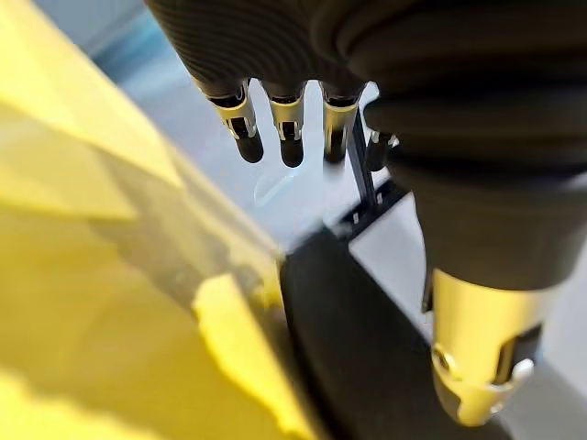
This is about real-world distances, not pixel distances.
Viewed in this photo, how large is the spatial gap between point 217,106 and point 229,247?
72mm

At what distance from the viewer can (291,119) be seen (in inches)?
5.47

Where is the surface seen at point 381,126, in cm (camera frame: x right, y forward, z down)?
(1.9, 6.6, -2.5)

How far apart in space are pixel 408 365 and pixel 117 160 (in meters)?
0.15

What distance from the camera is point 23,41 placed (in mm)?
121

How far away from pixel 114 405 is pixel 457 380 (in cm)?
7.9

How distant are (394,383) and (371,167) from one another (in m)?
0.10

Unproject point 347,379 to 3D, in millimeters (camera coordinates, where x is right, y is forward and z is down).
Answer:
(19, 114, 57)

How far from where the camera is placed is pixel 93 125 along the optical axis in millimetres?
126

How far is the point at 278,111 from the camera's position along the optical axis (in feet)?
0.44

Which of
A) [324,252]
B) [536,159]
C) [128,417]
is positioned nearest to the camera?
[536,159]

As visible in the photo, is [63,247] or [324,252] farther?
[324,252]

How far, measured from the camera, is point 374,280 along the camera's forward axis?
0.13 m

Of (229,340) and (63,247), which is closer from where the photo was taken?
(63,247)

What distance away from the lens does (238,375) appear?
10.2 cm

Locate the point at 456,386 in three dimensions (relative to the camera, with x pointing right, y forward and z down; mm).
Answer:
(37, 68, 36)

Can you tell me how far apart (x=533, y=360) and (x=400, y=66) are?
0.07 m

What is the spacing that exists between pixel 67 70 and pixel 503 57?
6.98 inches

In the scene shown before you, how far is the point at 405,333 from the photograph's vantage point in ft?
0.37

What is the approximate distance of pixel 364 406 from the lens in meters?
0.11

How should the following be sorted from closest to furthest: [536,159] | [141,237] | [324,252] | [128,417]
1. [536,159]
2. [128,417]
3. [141,237]
4. [324,252]

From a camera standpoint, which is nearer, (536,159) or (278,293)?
(536,159)

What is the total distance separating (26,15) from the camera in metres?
0.14
